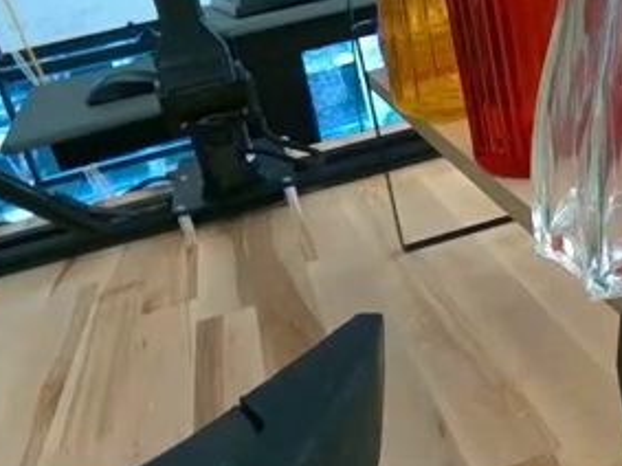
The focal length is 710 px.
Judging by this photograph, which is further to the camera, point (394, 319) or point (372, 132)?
point (372, 132)

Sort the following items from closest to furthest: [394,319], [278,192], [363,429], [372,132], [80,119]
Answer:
[363,429]
[394,319]
[278,192]
[372,132]
[80,119]

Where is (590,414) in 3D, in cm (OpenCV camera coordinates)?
(13.9, 9.1, 34.1)

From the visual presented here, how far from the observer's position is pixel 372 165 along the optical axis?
2.547 ft

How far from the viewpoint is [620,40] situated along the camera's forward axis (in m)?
0.157

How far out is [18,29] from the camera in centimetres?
336.0

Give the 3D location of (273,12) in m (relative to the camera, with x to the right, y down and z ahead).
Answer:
(-0.054, -0.354, 1.167)

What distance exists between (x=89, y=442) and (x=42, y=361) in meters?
0.135

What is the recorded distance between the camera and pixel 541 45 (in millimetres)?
237

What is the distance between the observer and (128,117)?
1122 mm

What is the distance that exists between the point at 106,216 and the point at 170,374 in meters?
0.331

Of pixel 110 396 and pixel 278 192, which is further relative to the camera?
pixel 278 192

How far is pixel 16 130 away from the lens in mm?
1181

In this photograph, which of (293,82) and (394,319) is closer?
(394,319)

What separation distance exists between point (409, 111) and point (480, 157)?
101mm

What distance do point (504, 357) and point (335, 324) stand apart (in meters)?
0.131

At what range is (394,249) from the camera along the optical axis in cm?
58.1

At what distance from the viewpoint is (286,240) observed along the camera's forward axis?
660 mm

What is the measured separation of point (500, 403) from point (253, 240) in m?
0.354

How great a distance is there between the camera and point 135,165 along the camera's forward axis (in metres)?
1.144

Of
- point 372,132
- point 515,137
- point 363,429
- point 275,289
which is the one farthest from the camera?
point 372,132

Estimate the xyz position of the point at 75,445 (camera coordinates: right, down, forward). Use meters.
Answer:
(-0.134, 0.124, 0.449)
